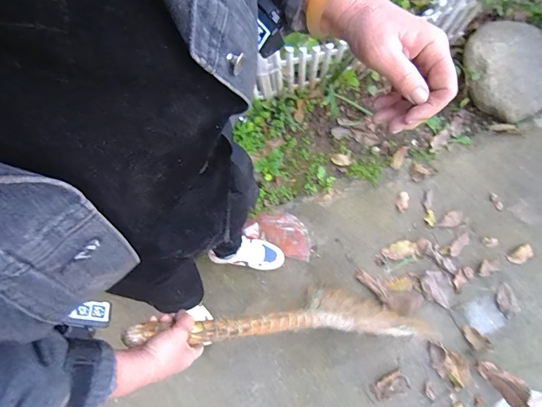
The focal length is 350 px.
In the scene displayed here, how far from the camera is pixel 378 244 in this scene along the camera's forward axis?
131.6 centimetres

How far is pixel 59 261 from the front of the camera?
199mm

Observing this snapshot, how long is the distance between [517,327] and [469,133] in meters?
0.81

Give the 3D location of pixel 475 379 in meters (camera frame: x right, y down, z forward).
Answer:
(0.702, 0.603, 1.110)

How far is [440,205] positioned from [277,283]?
0.72m

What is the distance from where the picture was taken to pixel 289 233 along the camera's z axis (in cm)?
136.2

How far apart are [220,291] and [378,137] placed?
921 mm

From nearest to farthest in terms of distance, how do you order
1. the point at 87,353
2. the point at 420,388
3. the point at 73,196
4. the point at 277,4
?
the point at 73,196
the point at 277,4
the point at 87,353
the point at 420,388

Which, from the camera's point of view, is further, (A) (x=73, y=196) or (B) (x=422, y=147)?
(B) (x=422, y=147)

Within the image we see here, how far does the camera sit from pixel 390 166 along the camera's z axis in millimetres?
1437

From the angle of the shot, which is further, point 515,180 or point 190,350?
point 515,180

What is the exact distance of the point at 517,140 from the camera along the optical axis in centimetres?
141.0

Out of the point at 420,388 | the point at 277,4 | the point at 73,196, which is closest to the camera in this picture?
the point at 73,196

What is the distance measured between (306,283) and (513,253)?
79.5 centimetres

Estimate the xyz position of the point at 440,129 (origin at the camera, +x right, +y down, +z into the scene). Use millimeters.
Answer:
(746, -322, 1476)

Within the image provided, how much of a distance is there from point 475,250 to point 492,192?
27.1 centimetres

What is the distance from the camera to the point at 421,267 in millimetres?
1247

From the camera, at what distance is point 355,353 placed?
3.897ft

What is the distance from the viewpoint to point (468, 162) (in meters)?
1.41

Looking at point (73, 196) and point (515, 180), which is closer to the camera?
point (73, 196)

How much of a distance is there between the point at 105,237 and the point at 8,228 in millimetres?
50

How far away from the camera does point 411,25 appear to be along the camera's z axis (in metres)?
0.30

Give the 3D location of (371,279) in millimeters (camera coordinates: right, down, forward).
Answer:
(381, 283, 1265)
